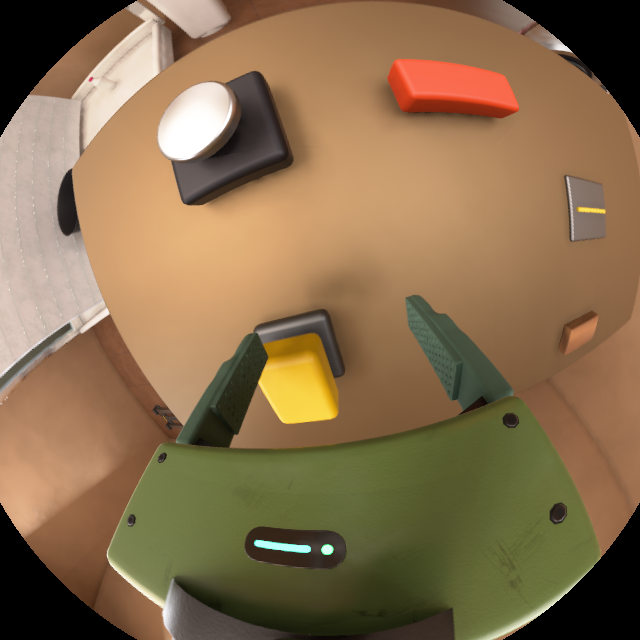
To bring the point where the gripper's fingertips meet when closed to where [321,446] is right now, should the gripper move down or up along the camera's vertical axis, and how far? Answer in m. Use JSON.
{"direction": "down", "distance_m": 0.023}

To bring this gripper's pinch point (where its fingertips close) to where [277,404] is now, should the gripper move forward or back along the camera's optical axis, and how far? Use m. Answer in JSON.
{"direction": "forward", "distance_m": 0.041}

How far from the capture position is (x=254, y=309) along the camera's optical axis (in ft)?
0.719

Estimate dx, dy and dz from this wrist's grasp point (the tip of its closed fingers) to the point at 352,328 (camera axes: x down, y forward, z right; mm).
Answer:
(2, 75, 24)

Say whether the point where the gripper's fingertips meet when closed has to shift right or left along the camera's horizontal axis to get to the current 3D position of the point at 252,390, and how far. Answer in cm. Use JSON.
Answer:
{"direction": "left", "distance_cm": 4.8}

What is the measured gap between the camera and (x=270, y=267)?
0.653ft

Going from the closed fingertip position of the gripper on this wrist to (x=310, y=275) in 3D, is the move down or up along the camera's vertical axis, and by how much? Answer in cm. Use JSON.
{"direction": "up", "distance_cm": 4.7}

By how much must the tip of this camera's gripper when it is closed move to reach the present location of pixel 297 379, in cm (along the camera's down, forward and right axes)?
(4.1, 2.5, -2.6)

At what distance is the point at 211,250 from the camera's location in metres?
0.194

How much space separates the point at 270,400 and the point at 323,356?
6.2cm

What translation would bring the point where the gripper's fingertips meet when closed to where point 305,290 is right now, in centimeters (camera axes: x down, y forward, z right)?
(-3.4, 6.1, -2.2)

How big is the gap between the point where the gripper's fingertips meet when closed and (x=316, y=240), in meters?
0.086

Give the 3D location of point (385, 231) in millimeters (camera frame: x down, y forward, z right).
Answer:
(-77, 178, 57)

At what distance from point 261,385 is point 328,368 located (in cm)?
6.1

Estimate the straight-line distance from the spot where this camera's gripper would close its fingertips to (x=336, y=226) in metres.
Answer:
0.093

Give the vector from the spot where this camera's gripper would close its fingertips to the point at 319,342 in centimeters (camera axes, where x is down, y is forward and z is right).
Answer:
(1.3, 3.9, -0.9)

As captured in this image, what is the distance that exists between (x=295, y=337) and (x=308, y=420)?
8.0 centimetres

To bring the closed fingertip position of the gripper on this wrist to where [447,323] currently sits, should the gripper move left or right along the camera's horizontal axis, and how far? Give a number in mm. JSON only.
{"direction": "right", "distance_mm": 52}

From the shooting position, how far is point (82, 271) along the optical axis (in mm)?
688

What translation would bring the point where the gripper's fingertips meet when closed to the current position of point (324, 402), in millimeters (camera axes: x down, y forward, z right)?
(64, 35, -4)
